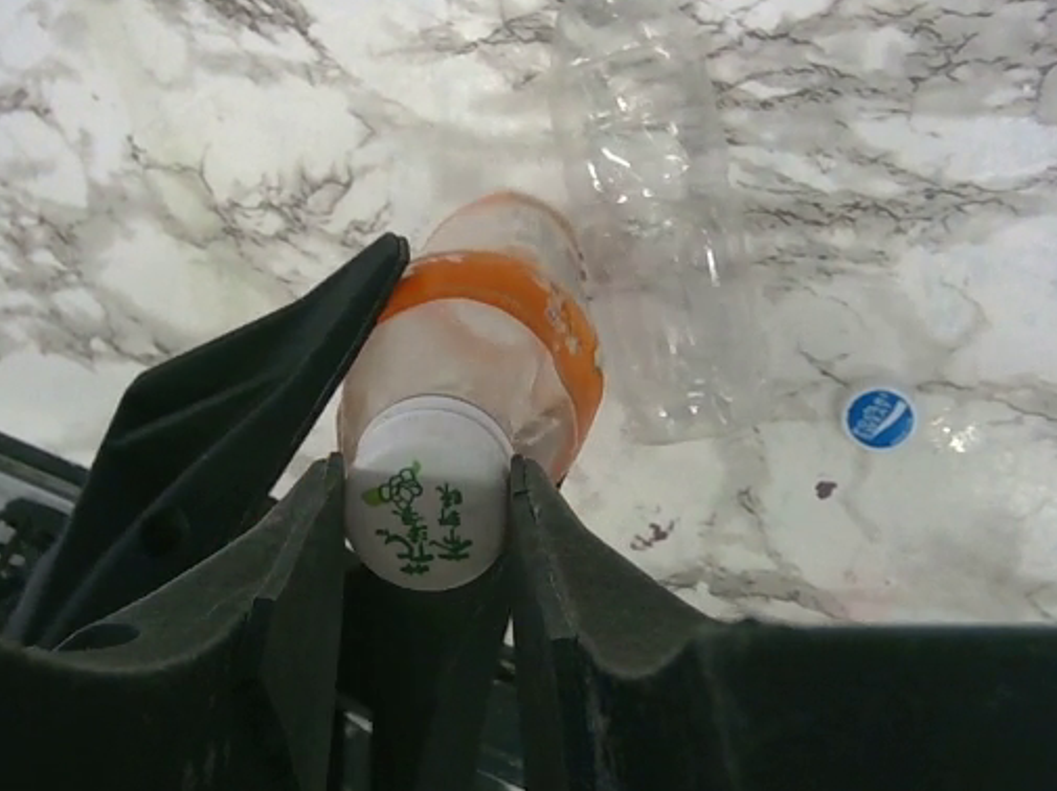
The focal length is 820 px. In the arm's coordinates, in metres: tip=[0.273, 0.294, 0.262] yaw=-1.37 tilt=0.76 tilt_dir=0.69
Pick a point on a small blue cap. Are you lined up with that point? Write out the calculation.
Small blue cap: pixel (875, 417)
Spot straight below the gripper: (434, 483)
Error right in the picture ≈ 0.082 m
Error up in the picture ≈ -0.039 m, after correcting for the viewing angle (in raw pixels, the point is above the landing spot)
Picture right, in the arm's axes = (cos(yaw), sin(yaw)) = (cos(-1.37), sin(-1.37)) = (0.199, -0.980)
Picture up, in the arm's axes = (-sin(yaw), cos(yaw)) = (0.980, 0.199)
Move = error right * picture right + error up * picture up = 0.082 * (0.199, -0.980) + (-0.039) * (0.980, 0.199) = (-0.022, -0.088) m
Target = tip + move = (0.273, 0.294) + (-0.022, -0.088) = (0.251, 0.206) m
Distance to move = sqrt((-0.022)^2 + (-0.088)^2) = 0.091 m
Lined up (within 0.02 m)? 0.091 >= 0.02, so no
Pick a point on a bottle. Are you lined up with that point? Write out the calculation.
Bottle: pixel (476, 369)
Spot straight below the gripper: (434, 483)
Error right in the picture ≈ 0.003 m
Error up in the picture ≈ 0.019 m
Picture right, in the arm's axes = (cos(yaw), sin(yaw)) = (cos(-1.37), sin(-1.37)) = (0.199, -0.980)
Picture up, in the arm's axes = (-sin(yaw), cos(yaw)) = (0.980, 0.199)
Move = error right * picture right + error up * picture up = 0.003 * (0.199, -0.980) + 0.019 * (0.980, 0.199) = (0.019, 0.001) m
Target = tip + move = (0.273, 0.294) + (0.019, 0.001) = (0.292, 0.295) m
Distance to move = sqrt(0.019^2 + 0.001^2) = 0.019 m
Lined up (within 0.02 m)? 0.019 < 0.02, so yes
